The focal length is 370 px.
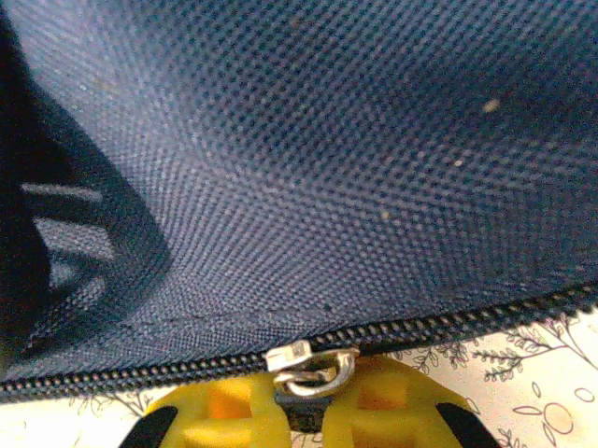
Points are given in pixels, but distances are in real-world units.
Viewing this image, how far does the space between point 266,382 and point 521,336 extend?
0.346 feet

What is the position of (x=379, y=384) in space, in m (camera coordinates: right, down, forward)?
(0.015, 0.031, 0.071)

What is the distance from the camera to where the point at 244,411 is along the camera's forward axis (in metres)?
0.072

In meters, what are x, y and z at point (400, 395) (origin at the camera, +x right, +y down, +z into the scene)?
(0.018, 0.032, 0.067)

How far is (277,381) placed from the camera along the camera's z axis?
0.070 m

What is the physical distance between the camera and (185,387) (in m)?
0.070

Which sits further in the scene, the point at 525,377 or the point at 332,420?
the point at 525,377

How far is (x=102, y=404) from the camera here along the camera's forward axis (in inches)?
4.29

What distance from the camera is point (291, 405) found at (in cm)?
6.6

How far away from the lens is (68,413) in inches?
4.23

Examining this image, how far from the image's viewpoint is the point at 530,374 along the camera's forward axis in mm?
124

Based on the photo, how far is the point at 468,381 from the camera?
12.1 centimetres

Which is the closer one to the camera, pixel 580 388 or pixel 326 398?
pixel 326 398

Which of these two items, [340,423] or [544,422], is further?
[544,422]

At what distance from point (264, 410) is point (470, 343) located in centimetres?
9.3

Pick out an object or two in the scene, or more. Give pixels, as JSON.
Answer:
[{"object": "teeth", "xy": [420, 323]}]
